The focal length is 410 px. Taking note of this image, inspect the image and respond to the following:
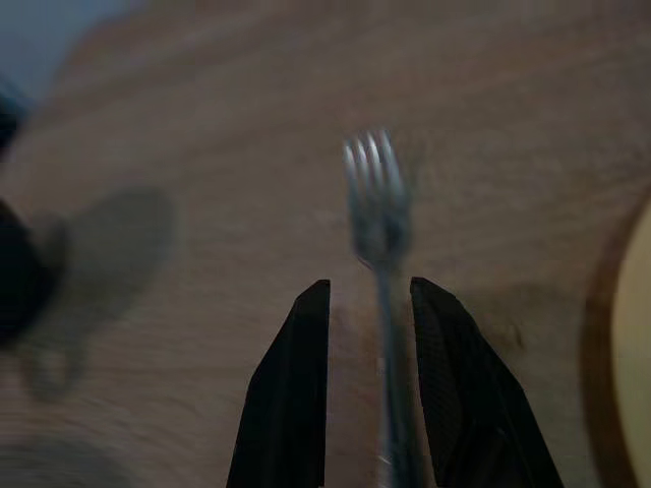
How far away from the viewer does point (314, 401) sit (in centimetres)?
7.1

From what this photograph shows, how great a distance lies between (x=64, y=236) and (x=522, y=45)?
268 mm

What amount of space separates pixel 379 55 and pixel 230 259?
0.134 m

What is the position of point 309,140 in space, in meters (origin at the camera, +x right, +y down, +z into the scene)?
(-0.008, -0.049, 0.206)

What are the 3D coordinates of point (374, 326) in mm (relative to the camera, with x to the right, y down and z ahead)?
(16, 30, 141)

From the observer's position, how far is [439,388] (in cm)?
7.8

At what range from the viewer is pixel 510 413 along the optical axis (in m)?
0.066

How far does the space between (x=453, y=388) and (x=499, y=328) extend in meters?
0.065

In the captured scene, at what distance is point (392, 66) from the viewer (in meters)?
0.212

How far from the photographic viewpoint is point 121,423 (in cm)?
16.5

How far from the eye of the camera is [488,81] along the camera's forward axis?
0.182 metres

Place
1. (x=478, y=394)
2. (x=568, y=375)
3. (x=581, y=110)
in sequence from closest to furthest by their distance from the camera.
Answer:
1. (x=478, y=394)
2. (x=568, y=375)
3. (x=581, y=110)

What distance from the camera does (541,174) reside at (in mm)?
150

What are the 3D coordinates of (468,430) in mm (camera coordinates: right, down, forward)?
(23, 31, 67)

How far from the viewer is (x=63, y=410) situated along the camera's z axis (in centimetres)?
18.1

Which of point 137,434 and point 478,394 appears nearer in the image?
point 478,394

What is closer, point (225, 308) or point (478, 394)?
point (478, 394)

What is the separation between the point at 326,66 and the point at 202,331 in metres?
0.158

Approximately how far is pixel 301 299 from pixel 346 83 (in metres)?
0.156

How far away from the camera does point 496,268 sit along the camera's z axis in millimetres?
139

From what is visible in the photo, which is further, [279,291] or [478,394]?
[279,291]

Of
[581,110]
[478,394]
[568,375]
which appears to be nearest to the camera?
[478,394]

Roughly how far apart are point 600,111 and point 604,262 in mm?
64
